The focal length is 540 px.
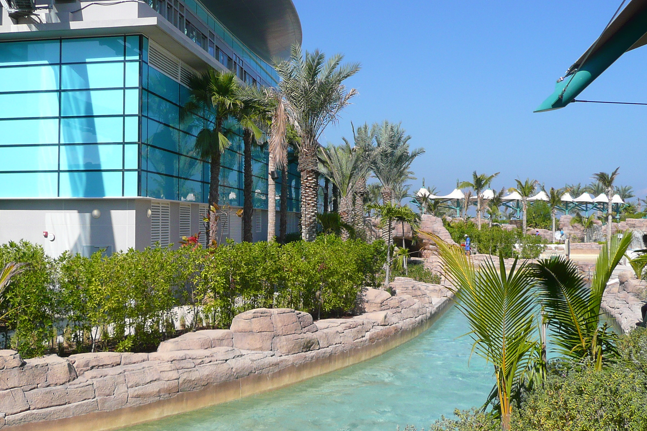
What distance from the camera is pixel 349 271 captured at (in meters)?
12.9

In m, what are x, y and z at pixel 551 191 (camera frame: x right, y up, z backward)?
(21.97, 2.39, -53.16)

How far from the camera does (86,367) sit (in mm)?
7481

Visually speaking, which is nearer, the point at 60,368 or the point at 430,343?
the point at 60,368

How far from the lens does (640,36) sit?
4.10 m

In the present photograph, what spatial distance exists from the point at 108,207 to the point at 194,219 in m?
4.61

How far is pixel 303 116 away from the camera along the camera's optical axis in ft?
60.9

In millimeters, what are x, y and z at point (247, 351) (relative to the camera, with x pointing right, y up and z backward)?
(-1347, -2392, -9460)

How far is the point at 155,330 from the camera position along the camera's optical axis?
30.4 ft

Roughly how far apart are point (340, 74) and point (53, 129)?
9423 millimetres

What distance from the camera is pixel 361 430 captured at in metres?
8.16

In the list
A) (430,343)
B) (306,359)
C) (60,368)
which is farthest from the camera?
(430,343)

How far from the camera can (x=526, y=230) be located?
4712 cm

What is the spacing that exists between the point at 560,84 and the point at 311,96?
552 inches

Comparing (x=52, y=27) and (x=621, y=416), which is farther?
(x=52, y=27)

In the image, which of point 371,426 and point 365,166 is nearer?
point 371,426

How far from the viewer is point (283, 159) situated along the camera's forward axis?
19.6 metres

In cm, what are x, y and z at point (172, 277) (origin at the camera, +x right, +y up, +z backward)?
(-269, -110, -942)

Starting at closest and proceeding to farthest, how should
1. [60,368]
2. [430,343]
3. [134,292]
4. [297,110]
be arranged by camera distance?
[60,368]
[134,292]
[430,343]
[297,110]

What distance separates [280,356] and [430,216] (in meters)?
26.7

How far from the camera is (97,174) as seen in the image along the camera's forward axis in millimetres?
15415

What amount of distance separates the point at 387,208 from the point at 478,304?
652 inches

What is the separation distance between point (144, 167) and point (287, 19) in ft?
64.9
